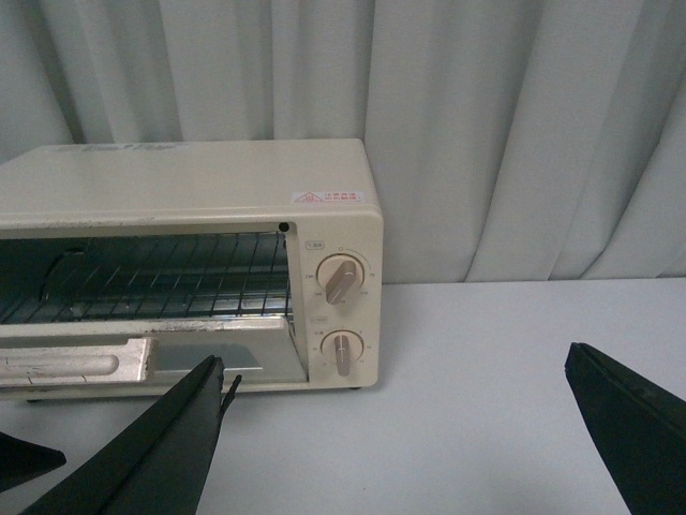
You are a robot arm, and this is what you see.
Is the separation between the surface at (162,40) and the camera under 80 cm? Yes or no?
Yes
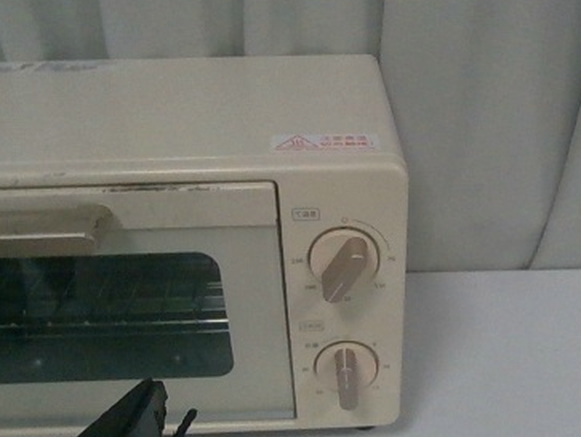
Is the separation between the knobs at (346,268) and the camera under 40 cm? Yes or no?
Yes
